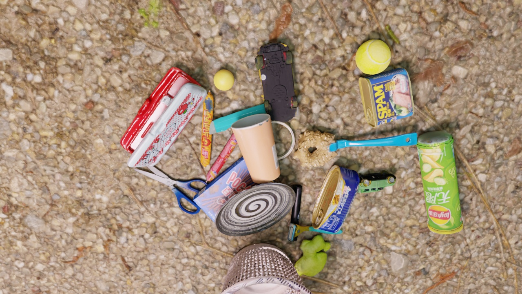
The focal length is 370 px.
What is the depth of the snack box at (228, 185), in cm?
79.7
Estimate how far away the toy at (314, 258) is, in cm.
85.9
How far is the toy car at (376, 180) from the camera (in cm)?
80.4
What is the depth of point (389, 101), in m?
0.715
